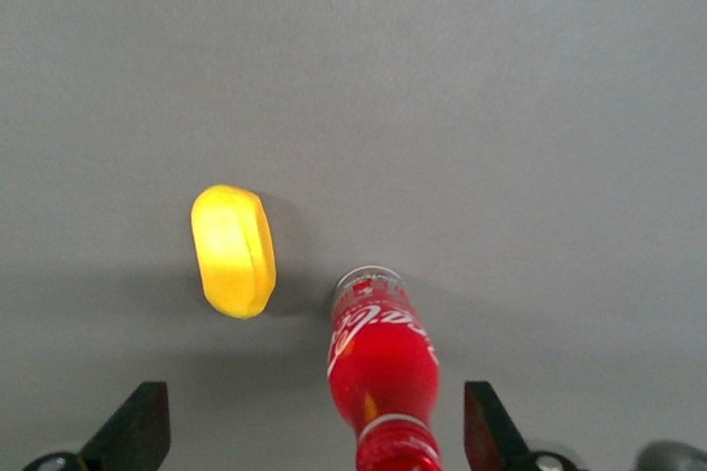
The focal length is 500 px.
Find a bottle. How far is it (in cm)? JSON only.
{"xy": [383, 371], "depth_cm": 18.7}
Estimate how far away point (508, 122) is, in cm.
31.6
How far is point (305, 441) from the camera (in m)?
0.346
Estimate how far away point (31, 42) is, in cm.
29.9
